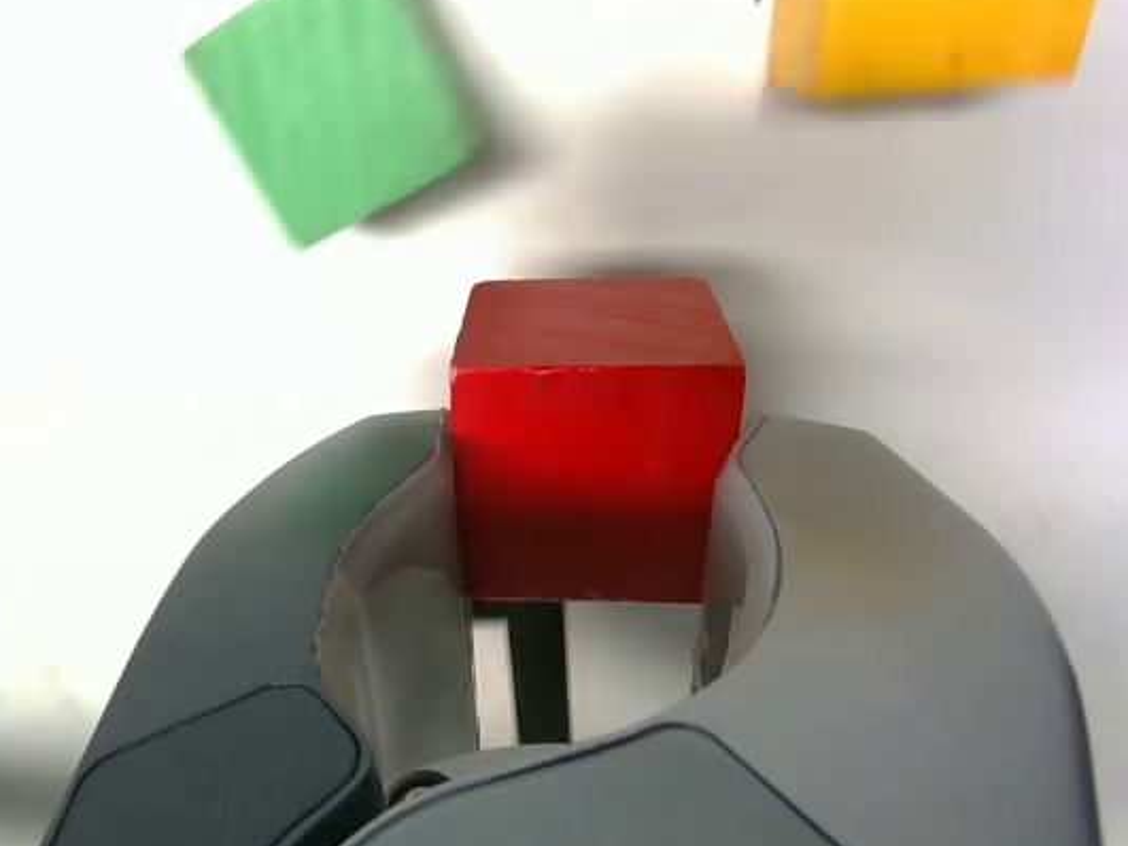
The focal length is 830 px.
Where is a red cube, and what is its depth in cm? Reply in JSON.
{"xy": [595, 438], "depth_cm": 11.0}
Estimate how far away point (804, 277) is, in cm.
19.0
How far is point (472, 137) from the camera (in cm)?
17.8
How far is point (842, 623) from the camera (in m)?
0.071
